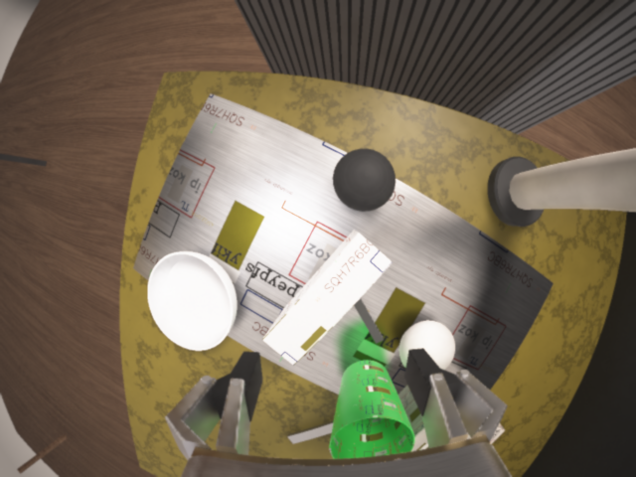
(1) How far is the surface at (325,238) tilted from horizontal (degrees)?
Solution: 0
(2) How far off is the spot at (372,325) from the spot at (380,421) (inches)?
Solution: 4.8
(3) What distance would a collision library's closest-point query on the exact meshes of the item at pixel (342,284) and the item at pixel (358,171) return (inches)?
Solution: 0.8
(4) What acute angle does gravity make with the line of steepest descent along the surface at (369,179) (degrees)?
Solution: 81
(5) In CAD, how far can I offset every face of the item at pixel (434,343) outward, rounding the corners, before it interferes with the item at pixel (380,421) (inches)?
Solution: 0.9
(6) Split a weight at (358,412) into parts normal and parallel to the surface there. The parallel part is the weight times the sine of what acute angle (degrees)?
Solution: 87
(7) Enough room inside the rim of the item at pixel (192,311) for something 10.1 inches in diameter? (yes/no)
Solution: no
